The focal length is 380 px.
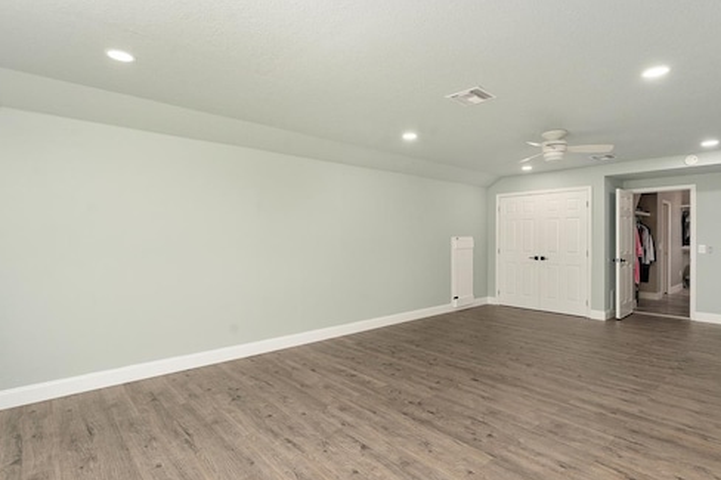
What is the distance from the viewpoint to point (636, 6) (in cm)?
194

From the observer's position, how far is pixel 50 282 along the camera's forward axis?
11.5 feet

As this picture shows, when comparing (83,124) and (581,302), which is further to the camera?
(581,302)

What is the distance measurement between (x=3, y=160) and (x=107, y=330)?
5.49ft

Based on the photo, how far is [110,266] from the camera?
379cm

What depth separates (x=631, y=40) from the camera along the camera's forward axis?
7.45 ft

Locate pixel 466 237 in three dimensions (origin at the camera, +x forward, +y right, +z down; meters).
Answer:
(7.41, 2.09, -0.06)

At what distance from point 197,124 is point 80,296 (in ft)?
6.39

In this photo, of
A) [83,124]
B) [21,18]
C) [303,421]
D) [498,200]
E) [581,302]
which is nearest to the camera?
[21,18]

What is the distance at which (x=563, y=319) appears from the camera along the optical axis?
20.6 feet

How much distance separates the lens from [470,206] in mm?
7529

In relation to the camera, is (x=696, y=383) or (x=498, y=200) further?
(x=498, y=200)

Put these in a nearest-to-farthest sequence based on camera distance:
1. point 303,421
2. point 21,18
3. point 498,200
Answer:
point 21,18 → point 303,421 → point 498,200

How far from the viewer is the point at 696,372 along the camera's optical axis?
3.70 meters

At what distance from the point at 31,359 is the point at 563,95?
16.6 ft

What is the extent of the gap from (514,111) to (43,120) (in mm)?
4256

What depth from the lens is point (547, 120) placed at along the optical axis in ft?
12.7

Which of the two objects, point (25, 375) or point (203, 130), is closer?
point (25, 375)

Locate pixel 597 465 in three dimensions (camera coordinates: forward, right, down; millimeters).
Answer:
(2243, 1444, 1372)

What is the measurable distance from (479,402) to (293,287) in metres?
2.75

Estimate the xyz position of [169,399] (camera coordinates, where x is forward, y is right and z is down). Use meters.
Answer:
(3.40, -1.65, 1.39)

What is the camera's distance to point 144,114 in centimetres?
369

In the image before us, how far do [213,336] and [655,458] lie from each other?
13.3ft
